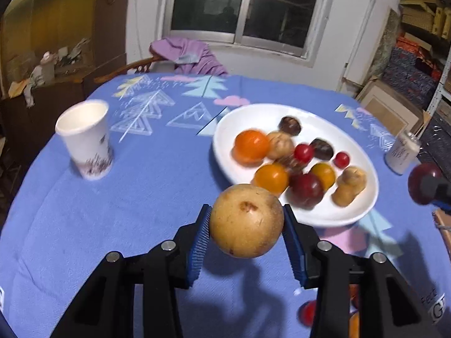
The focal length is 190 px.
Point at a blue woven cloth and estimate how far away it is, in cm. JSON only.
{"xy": [221, 322], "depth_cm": 11.9}
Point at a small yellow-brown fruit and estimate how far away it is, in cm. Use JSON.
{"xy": [246, 224], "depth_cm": 9.3}
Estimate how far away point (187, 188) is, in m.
0.220
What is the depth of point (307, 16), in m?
1.093
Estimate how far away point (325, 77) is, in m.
1.335
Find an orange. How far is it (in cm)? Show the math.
Pixel: (272, 177)
Endpoints: (258, 169), (288, 185)
Size in pixels = √((288 − 258)² + (185 − 169)²) = 34 px
Physical size ≈ 3.8 cm
Distance = focal length × physical size ÷ size in pixels = 190 × 3.8 ÷ 34 = 21.2 cm
